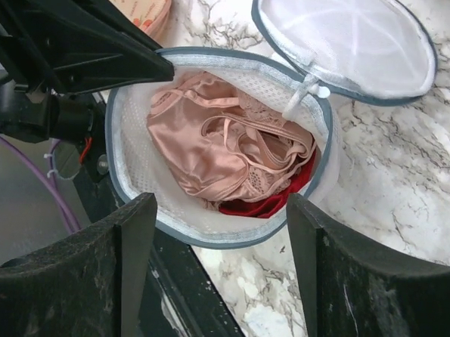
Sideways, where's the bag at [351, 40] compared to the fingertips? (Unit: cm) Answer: From here, 9 centimetres right.
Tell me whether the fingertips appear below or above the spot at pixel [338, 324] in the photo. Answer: The fingertips appear above the spot at pixel [338, 324] in the photo.
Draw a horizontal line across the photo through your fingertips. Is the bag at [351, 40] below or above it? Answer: In the photo, the bag at [351, 40] is above the fingertips.
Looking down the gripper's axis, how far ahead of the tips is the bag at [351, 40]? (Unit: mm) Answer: The bag at [351, 40] is 134 millimetres ahead.
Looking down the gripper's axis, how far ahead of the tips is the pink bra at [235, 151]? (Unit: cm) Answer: 10 centimetres in the pointing direction.
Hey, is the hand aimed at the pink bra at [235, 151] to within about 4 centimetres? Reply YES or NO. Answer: NO
